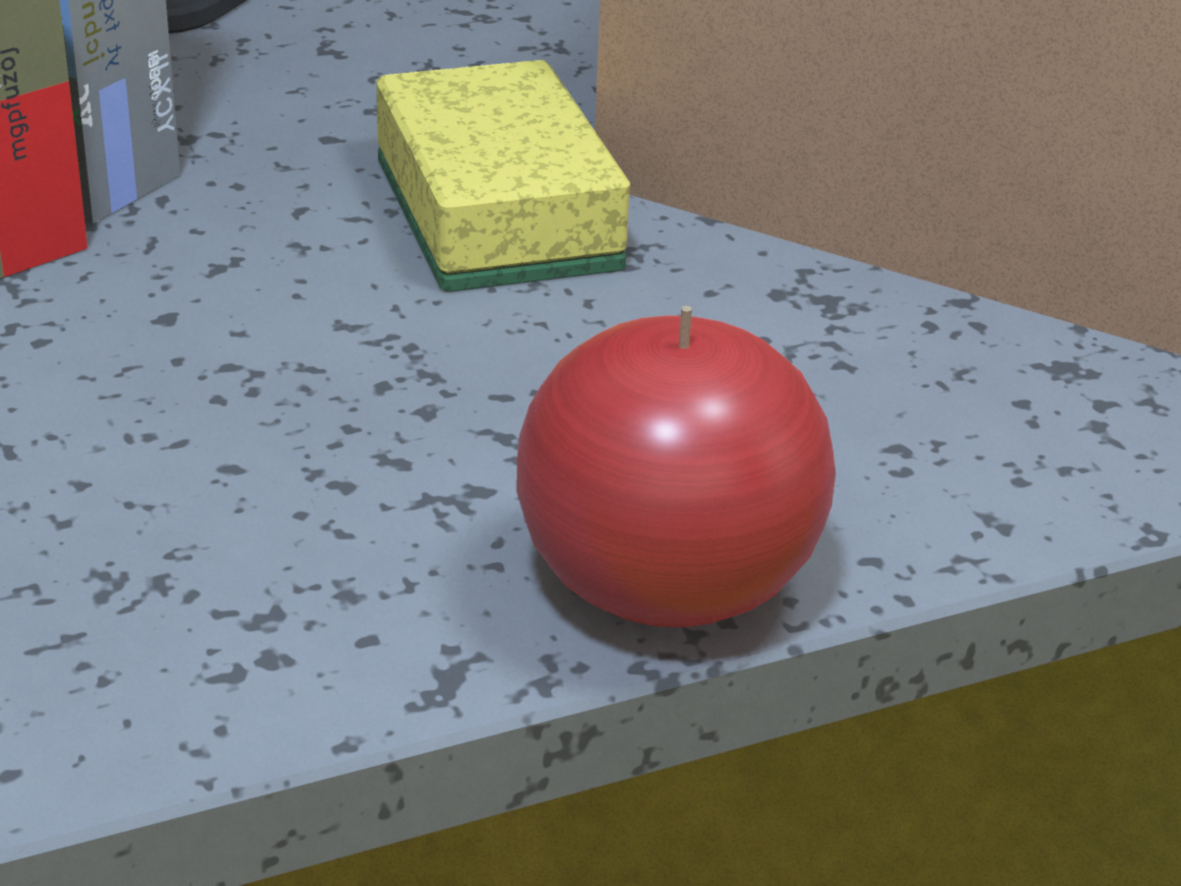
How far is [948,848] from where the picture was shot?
1.471 m

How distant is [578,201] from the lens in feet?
2.140

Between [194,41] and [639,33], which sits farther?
[194,41]

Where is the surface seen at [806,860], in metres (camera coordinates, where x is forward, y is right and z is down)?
(1.456, 0.148, 0.285)

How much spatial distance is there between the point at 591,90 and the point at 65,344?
9.48 inches

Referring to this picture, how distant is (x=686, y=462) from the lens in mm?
483

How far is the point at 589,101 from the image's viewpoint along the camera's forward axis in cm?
77.2

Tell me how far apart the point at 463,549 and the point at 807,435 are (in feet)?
0.338

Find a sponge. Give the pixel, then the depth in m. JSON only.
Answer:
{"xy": [500, 175], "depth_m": 0.654}

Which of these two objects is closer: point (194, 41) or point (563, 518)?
point (563, 518)

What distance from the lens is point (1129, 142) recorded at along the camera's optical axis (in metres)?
0.617

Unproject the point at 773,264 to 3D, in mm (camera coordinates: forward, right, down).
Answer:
(679, 58, -57)

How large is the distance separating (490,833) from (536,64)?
0.846m

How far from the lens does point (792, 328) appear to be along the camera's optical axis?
2.124ft

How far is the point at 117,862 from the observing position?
1.546ft

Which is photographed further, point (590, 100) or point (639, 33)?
point (590, 100)

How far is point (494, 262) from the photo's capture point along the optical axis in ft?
2.151

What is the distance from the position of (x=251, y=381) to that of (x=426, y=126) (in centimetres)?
11.6
